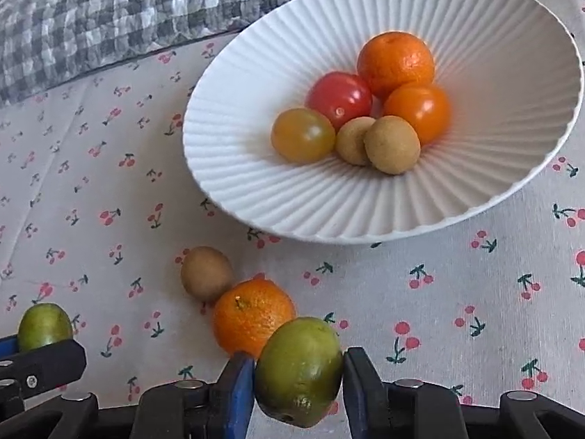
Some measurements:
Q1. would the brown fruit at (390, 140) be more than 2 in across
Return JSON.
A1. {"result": false}

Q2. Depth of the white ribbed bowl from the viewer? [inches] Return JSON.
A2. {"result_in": 10.2}

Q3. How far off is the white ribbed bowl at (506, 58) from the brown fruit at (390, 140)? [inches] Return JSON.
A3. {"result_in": 3.6}

